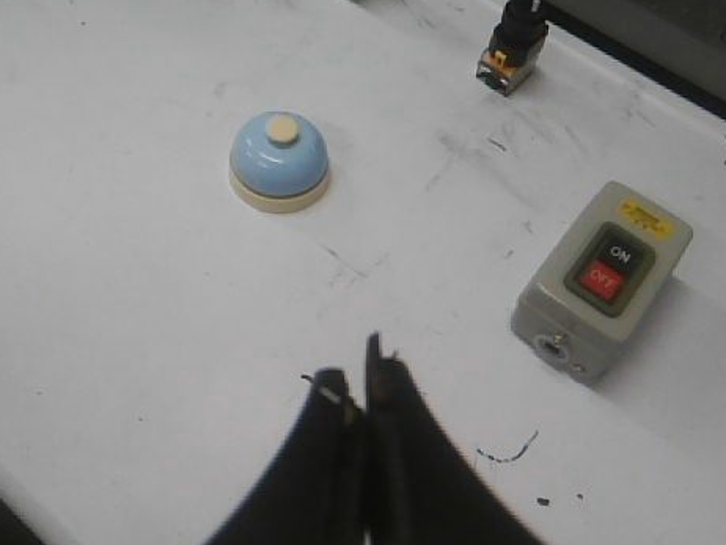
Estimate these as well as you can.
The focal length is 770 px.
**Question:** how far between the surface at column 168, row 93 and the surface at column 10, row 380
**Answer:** 8.2 inches

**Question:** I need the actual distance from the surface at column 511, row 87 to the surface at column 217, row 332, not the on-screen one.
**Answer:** 10.5 inches

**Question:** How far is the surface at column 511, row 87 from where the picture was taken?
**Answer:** 20.9 inches

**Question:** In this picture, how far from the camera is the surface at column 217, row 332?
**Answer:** 16.5 inches

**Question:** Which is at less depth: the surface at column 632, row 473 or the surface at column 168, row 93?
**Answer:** the surface at column 632, row 473

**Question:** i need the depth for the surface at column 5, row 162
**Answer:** 18.0 inches

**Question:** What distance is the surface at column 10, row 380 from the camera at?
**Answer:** 15.4 inches

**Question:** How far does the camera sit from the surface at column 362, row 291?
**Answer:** 17.5 inches

